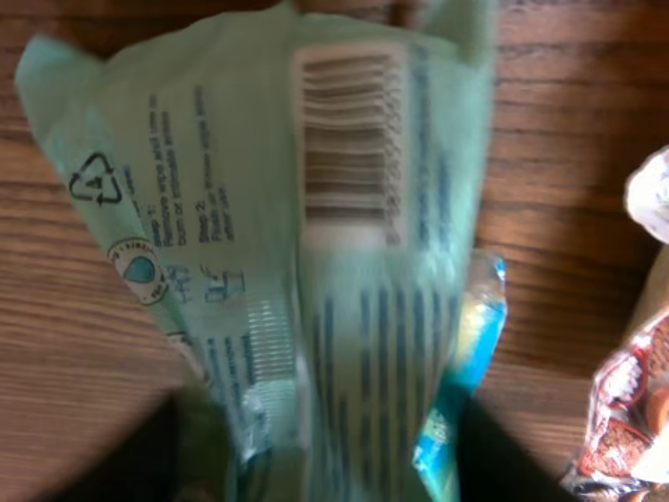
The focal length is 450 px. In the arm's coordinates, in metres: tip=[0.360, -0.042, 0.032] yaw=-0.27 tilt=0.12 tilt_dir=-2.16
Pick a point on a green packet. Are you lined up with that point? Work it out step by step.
Green packet: at (264, 148)
Spot straight below the gripper: (299, 295)
Gap right in the picture ≈ -0.005 m
Gap up in the picture ≈ 0.053 m
Picture right, in the arm's axes = (cos(yaw), sin(yaw)) = (cos(-0.27), sin(-0.27)) = (0.964, -0.267)
Picture up, in the arm's axes = (-sin(yaw), cos(yaw)) = (0.267, 0.964)
Move = gap right * picture right + gap up * picture up = -0.005 * (0.964, -0.267) + 0.053 * (0.267, 0.964) = (0.009, 0.052) m
New position = tip + move = (0.360, -0.042) + (0.009, 0.052) = (0.369, 0.010) m
Length of the move = sqrt(0.009^2 + 0.052^2) = 0.053 m
Lined up (within 0.02 m)? 0.053 >= 0.02, so no
